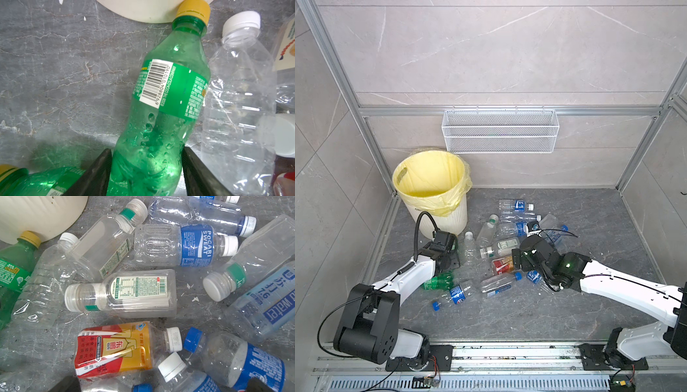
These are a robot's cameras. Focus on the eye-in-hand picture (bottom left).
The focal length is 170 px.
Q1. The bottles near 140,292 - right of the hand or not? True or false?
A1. False

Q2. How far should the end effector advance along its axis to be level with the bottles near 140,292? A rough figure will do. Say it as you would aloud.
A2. Six inches

